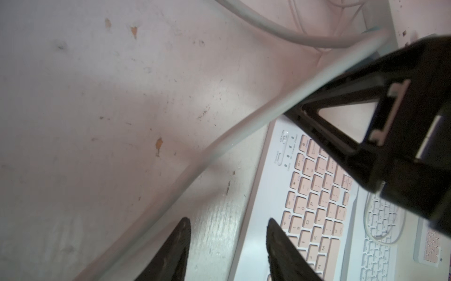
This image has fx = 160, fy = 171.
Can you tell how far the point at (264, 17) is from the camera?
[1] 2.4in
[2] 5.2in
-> 2
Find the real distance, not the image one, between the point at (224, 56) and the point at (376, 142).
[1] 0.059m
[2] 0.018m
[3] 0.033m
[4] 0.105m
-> 4
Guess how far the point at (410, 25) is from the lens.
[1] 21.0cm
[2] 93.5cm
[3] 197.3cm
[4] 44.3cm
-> 1
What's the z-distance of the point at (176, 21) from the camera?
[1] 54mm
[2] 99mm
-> 2
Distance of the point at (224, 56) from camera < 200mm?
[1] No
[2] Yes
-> 2
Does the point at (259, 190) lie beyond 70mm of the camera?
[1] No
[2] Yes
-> 2
